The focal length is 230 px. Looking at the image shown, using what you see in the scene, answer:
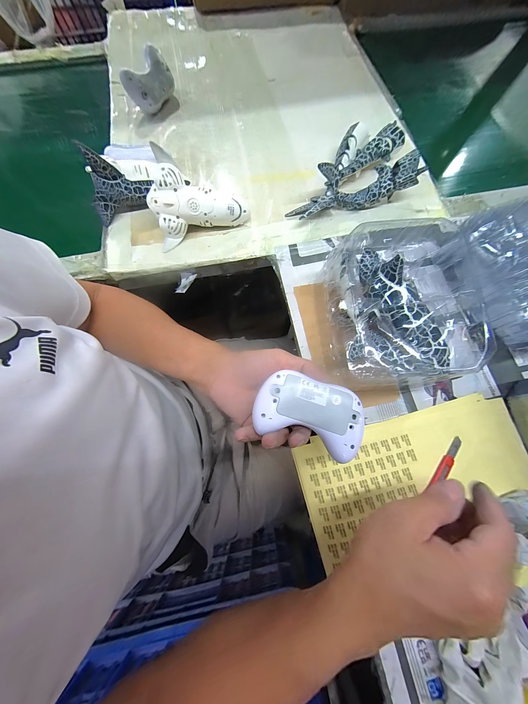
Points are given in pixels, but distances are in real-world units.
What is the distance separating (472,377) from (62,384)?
494 millimetres

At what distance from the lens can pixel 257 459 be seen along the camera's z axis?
490 mm

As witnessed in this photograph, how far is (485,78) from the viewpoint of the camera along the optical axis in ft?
1.86

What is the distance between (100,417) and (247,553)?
871 millimetres

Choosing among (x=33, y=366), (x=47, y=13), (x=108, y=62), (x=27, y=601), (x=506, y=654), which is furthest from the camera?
(x=47, y=13)

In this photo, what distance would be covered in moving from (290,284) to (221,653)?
0.43 m

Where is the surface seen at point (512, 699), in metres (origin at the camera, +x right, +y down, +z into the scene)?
(0.244, 0.342, 0.222)

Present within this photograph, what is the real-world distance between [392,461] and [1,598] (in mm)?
360

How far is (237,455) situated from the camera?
1.470ft

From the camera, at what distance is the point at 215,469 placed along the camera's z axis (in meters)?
0.42

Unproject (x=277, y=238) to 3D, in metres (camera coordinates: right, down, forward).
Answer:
(0.023, -0.199, 0.396)

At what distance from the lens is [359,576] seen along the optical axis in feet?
0.56

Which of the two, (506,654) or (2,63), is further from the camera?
(2,63)

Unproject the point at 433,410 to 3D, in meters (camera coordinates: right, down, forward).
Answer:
(0.241, 0.083, 0.322)

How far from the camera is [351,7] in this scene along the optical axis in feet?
2.00

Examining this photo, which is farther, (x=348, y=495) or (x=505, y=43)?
(x=505, y=43)

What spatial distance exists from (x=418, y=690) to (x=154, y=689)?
0.904ft

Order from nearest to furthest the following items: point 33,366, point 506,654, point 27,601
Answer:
point 27,601, point 33,366, point 506,654

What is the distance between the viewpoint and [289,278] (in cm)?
38.1

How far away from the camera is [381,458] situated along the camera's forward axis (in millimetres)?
303

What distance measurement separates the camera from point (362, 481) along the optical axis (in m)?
0.29

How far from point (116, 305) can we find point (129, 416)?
0.16 m

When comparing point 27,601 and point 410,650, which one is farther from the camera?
point 410,650
